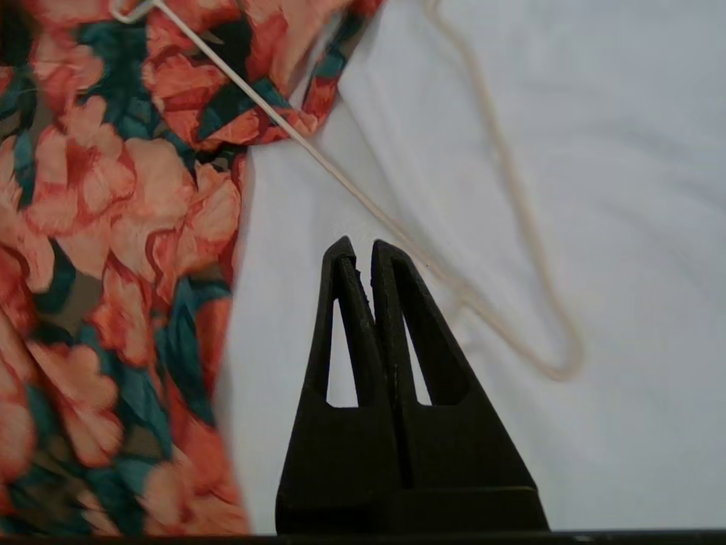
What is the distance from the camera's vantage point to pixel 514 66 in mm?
277

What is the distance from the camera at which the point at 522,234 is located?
10.68 inches

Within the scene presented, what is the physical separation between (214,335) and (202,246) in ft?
0.185

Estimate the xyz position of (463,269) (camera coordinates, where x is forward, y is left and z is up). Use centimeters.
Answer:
(27.5, -5.5, 0.2)

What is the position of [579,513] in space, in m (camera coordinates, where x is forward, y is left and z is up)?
(0.256, -0.110, -0.123)

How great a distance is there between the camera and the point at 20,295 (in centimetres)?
32.7

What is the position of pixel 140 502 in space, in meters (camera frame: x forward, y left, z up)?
(0.303, 0.143, -0.148)

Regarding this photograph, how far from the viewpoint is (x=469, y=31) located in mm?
283

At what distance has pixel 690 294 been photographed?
0.849 feet

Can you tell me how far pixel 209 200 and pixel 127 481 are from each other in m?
0.188

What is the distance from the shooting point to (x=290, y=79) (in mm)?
297

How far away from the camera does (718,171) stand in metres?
0.260

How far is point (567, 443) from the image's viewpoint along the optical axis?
0.260m

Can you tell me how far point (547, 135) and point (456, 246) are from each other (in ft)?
0.253

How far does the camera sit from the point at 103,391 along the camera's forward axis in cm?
31.6

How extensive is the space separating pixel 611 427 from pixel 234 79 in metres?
0.294

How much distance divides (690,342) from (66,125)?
0.406 meters

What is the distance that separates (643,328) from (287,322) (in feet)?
0.640
